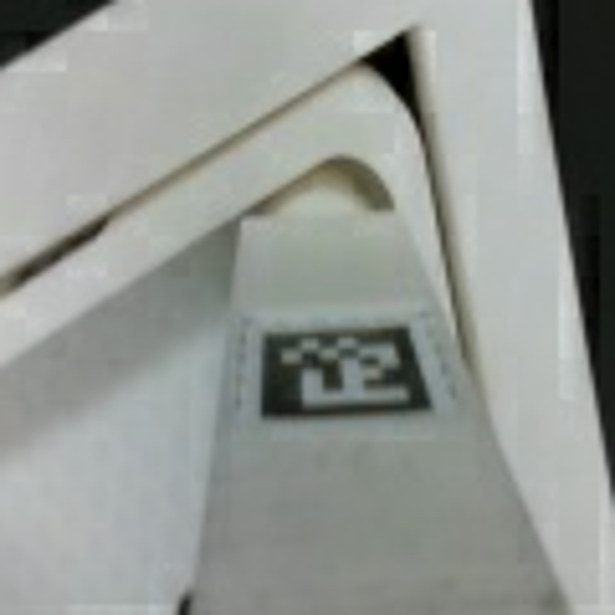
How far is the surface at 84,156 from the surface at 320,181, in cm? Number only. 4.5
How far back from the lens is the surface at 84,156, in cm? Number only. 15.1
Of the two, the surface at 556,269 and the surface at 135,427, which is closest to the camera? surface at 556,269
